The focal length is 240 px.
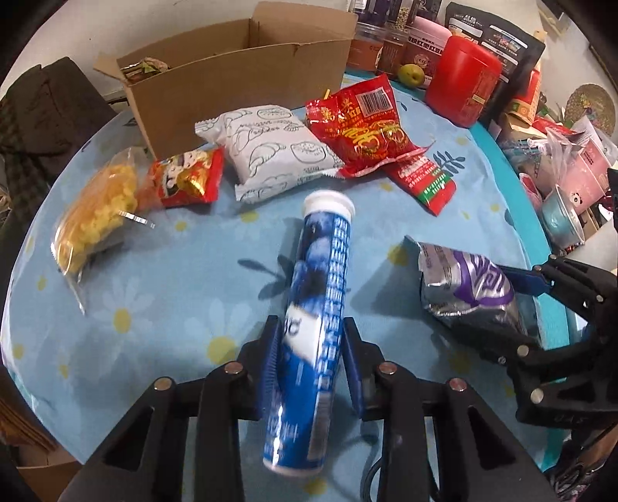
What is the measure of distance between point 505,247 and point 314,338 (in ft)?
0.66

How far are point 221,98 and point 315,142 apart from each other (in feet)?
0.30

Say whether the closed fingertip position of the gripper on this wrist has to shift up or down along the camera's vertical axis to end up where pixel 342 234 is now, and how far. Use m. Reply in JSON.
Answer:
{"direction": "up", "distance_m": 0.049}

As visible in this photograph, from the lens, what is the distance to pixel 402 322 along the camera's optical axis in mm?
134

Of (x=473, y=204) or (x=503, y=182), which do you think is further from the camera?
(x=503, y=182)

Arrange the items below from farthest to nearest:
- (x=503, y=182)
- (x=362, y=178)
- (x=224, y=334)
(x=503, y=182) → (x=362, y=178) → (x=224, y=334)

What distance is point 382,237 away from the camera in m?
0.16

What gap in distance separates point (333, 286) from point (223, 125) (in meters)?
0.14

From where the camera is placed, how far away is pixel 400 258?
0.505 feet

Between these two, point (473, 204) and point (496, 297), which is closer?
point (496, 297)

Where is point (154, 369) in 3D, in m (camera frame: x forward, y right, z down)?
(0.103, -0.087, 0.061)

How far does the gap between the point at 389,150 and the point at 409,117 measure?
155 mm

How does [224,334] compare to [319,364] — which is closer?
[319,364]

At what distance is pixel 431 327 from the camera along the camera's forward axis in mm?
134

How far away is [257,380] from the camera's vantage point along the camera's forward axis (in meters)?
0.07

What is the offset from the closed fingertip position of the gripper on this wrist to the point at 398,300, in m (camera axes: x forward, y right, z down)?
(0.010, 0.056, -0.010)

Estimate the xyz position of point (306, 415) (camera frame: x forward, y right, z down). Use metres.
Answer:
(0.081, -0.001, 0.062)

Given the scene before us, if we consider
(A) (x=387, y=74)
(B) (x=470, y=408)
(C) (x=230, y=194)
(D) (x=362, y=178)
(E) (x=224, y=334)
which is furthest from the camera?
(A) (x=387, y=74)

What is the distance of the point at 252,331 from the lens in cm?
12.3

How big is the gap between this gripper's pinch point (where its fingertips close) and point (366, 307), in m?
0.04

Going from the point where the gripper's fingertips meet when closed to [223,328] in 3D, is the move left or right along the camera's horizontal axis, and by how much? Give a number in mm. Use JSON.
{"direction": "left", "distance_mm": 46}

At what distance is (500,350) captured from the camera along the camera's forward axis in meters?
0.09

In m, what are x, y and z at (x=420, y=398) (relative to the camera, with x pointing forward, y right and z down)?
(0.059, 0.035, 0.043)

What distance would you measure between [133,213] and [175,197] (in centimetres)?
3.4

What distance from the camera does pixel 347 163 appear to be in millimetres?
170

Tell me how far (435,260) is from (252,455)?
5.70 inches

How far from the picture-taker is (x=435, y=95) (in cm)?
27.3
